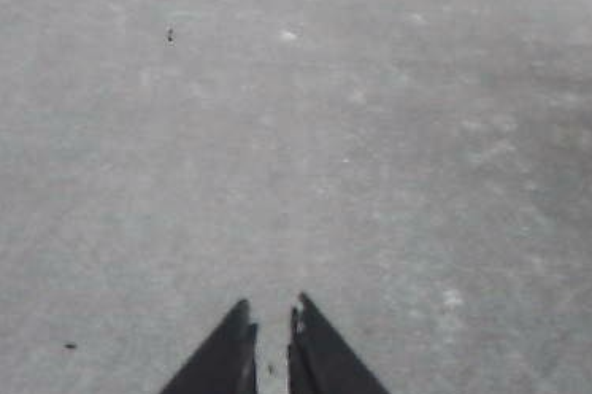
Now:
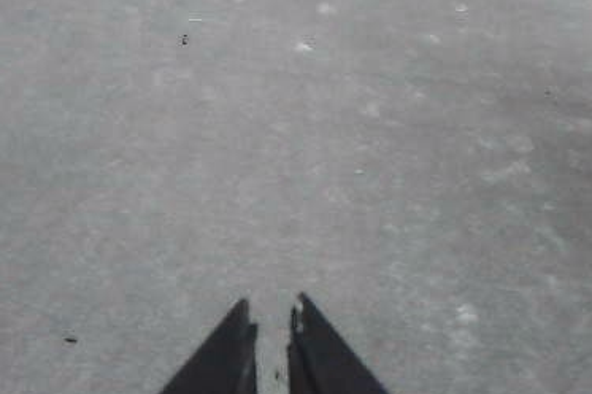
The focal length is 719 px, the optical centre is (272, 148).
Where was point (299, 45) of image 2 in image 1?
[284, 34]
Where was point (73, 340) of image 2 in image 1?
[73, 346]
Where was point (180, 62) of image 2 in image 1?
[166, 59]
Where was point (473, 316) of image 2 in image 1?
[459, 300]
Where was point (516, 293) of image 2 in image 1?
[501, 274]
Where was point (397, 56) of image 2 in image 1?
[382, 39]
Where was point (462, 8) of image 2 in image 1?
out of view
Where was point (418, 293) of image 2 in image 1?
[405, 280]
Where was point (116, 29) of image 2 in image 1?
[102, 29]
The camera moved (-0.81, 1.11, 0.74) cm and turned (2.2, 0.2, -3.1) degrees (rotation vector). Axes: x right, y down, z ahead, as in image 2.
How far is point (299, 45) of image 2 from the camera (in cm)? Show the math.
In image 1: (284, 34)
Lens distortion: small
Corrected for the turn = (284, 34) rotated by (-2.2, -0.2, 3.1) degrees = (287, 63)
Shift in y = 63 - 45 = 18 px
Pixels from centre = 63 - 148 = -85 px
Depth = (focal length * move down - pixels from centre * move ahead) / shift = (719 * 1.11 - (-85) * 0.74) / 18 = (798.09 - (-62.9)) / 18 = 860.99 / 18 = 47.8 cm
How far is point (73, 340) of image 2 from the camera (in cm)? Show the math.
In image 1: (73, 346)
Lens distortion: small
Corrected for the turn = (73, 346) rotated by (-2.2, -0.2, 3.1) degrees = (57, 365)
Shift in y = 365 - 340 = 25 px
Pixels from centre = 365 - 148 = 217 px
Depth = (focal length * move down - pixels from centre * move ahead) / shift = (719 * 1.11 - 217 * 0.74) / 25 = (798.09 - 160.58) / 25 = 637.51 / 25 = 25.5 cm
